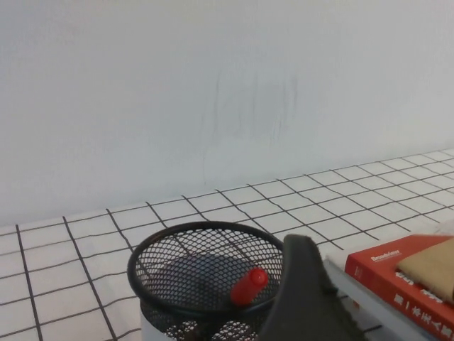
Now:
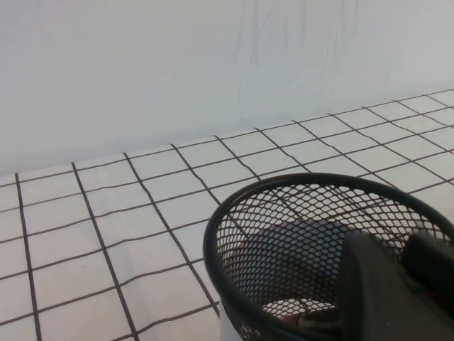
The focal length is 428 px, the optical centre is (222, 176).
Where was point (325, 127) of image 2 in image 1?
[273, 190]
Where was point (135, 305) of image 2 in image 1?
[115, 319]
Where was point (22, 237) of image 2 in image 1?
[24, 273]
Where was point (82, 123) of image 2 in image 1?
[74, 184]
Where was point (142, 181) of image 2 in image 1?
[122, 231]
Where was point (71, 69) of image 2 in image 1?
[69, 142]
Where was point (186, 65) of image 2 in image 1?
[160, 139]
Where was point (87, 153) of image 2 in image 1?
[76, 208]
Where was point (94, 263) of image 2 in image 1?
[83, 291]
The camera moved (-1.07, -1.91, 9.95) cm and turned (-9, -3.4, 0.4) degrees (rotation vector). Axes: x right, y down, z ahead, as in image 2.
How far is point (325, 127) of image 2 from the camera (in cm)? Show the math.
In image 1: (273, 190)
Lens distortion: small
Without the rotation = (273, 190) rotated by (9, 3.4, -0.4) degrees = (299, 122)
Disparity in x = 299 - 325 = -26 px
Pixels from centre = 299 - 222 = 77 px
Depth = (focal length * move right - pixels from centre * move ahead) / disparity = (428 * (-1.07) - 77 * 9.95) / (-26) = (-457.96 - 766.15) / (-26) = -1224.11 / (-26) = 47.1 cm
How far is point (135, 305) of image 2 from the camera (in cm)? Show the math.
In image 1: (115, 319)
Lens distortion: small
Without the rotation = (115, 319) rotated by (9, 3.4, -0.4) degrees = (146, 247)
Disparity in y = 247 - 305 = -58 px
Pixels from centre = 247 - 176 = 71 px
Depth = (focal length * move down - pixels from centre * move ahead) / disparity = (428 * (-1.91) - 71 * 9.95) / (-58) = (-817.48 - 706.45) / (-58) = -1523.93 / (-58) = 26.3 cm
